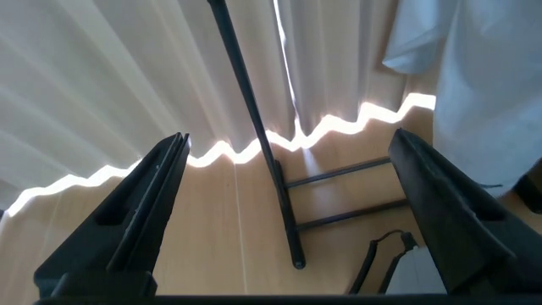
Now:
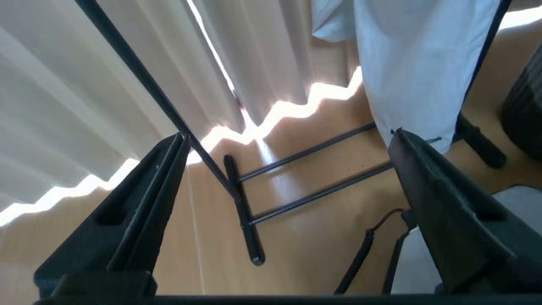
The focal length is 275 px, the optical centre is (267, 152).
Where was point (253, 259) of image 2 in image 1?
[296, 263]
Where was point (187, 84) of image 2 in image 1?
[255, 92]
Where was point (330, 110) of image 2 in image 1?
[377, 131]
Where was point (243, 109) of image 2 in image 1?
[296, 118]
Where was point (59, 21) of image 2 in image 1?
[161, 27]
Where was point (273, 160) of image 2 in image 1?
[318, 171]
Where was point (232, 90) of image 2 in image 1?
[293, 99]
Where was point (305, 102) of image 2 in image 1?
[354, 120]
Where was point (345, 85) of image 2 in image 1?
[396, 110]
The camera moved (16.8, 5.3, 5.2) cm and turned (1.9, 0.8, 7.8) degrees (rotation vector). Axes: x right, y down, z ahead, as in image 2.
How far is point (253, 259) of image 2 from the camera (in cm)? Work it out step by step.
Match in image 1: (296, 263)
Lens distortion: small
With the camera's turn undone = (296, 263) rotated by (-1.9, -0.8, -7.8) degrees = (308, 269)
Shift in x = 308 - 253 = 55 px
Pixels from centre = 308 - 267 = 41 px
Depth = (focal length × move right - pixels from centre × move ahead) / shift = (275 × 16.8 - 41 × 5.2) / 55 = (4620 - 213.2) / 55 = 4406.8 / 55 = 80.1 cm
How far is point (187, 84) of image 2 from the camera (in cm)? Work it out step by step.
Match in image 1: (255, 92)
Lens distortion: small
With the camera's turn undone = (255, 92) rotated by (-1.9, -0.8, -7.8) degrees = (244, 104)
Shift in x = 244 - 187 = 57 px
Pixels from centre = 244 - 267 = -23 px
Depth = (focal length × move right - pixels from centre × move ahead) / shift = (275 × 16.8 - (-23) × 5.2) / 57 = (4620 - (-119.6)) / 57 = 4739.6 / 57 = 83.2 cm
